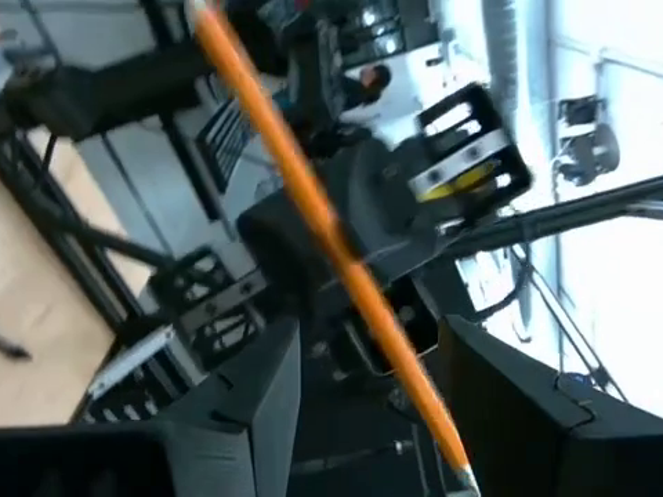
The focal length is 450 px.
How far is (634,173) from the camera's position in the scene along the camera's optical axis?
321.2cm

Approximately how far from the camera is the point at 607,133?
2.417 m

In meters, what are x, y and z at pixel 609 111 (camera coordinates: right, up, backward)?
(2.218, 1.095, -3.544)

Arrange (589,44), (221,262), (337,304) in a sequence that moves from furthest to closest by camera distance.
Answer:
(589,44) > (221,262) > (337,304)

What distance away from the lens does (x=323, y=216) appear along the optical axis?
159mm

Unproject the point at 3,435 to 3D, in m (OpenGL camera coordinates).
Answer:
(-0.026, -0.015, -0.035)

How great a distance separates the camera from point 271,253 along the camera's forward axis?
195 millimetres

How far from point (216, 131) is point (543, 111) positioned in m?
4.149

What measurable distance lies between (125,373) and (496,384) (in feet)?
2.340

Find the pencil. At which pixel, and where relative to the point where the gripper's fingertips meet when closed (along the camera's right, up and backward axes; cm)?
[299, 180], offset (-2.1, 4.3, -4.3)

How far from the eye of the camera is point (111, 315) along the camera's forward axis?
719mm

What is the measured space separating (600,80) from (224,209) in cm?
369.3

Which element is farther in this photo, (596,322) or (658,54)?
(596,322)

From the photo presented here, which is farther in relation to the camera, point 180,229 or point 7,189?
point 180,229

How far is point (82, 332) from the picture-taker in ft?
2.165

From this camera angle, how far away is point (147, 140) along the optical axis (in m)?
2.782

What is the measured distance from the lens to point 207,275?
0.222 m

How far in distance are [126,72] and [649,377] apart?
14.996 ft
